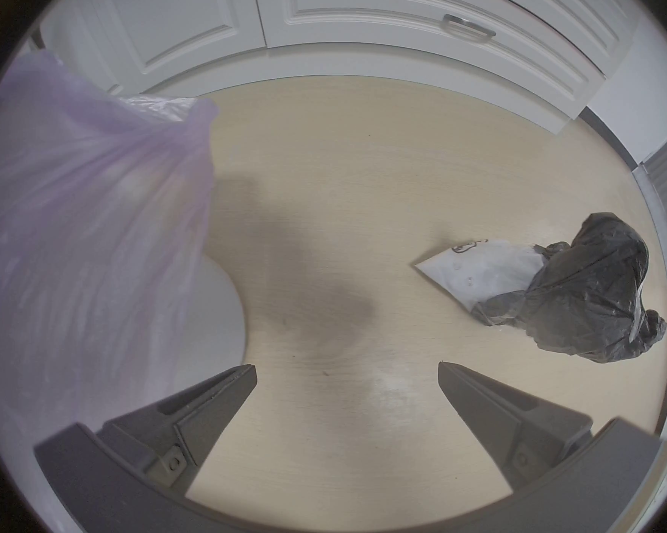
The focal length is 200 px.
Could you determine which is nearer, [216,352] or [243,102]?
[216,352]

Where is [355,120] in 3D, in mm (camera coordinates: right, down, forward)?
(34, -241, 279)

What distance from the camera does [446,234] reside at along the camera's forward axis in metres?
0.212

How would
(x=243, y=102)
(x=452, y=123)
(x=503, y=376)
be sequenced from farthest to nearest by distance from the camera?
(x=243, y=102)
(x=452, y=123)
(x=503, y=376)

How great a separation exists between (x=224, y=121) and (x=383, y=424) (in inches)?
20.95

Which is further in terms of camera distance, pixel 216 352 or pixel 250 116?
pixel 250 116

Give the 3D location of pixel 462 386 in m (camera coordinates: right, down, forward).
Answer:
(0.054, 0.051, 0.065)

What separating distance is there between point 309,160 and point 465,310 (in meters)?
0.274

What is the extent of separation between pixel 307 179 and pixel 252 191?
7.6 centimetres

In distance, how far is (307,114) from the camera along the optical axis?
0.290 meters

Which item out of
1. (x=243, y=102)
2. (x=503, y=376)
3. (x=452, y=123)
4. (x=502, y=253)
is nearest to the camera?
(x=502, y=253)

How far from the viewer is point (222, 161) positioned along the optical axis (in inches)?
10.51

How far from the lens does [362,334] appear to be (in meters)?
0.186

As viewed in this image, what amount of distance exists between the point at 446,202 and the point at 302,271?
0.200 m

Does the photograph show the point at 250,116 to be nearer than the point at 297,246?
No

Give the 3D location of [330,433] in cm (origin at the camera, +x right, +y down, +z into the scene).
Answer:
(-0.5, 16.5, 15.7)

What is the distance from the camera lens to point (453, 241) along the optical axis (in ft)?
0.686

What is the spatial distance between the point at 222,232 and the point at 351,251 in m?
0.162

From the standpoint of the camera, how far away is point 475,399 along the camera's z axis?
5.5 centimetres

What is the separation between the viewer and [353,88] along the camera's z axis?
317 millimetres

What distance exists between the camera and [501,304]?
0.130 metres

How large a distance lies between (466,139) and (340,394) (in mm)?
425

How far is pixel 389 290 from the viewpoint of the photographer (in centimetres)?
19.7
